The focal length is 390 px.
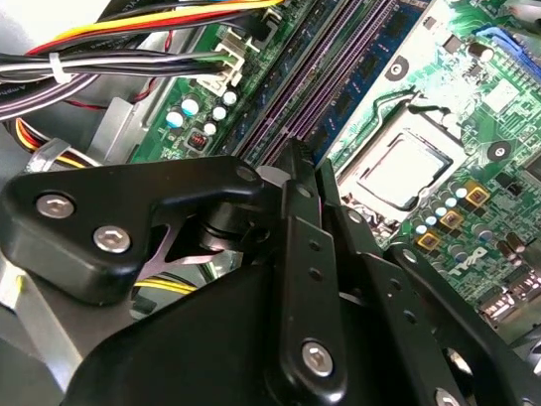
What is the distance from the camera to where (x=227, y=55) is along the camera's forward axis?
150 millimetres

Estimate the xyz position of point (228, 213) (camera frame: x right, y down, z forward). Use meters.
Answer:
(-0.012, 0.003, 0.111)

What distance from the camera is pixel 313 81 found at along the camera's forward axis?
0.173 m

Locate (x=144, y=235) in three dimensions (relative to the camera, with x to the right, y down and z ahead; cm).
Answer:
(-2.5, 0.7, 7.9)

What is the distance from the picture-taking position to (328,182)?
5.84 inches

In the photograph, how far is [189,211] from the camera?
10.1cm

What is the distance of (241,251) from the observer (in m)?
0.117

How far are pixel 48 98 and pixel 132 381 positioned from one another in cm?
11.1

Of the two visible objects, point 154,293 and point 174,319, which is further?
point 154,293

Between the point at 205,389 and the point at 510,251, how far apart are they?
22.9 centimetres

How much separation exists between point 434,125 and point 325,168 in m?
0.070

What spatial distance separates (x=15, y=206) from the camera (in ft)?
0.232

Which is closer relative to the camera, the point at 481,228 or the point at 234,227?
the point at 234,227

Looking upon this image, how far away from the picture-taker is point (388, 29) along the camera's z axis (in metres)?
0.154

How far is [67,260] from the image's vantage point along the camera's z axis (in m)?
0.069

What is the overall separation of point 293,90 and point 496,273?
181mm

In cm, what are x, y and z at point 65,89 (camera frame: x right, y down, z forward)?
(-7.0, -3.9, 13.3)

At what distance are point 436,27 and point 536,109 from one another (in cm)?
7.0

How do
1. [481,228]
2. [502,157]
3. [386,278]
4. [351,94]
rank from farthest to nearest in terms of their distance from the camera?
[481,228] > [502,157] > [351,94] > [386,278]

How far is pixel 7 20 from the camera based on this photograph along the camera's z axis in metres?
0.183

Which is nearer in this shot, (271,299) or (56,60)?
(271,299)

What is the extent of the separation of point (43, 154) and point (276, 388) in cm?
15.2

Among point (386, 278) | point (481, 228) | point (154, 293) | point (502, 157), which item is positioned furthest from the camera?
point (154, 293)
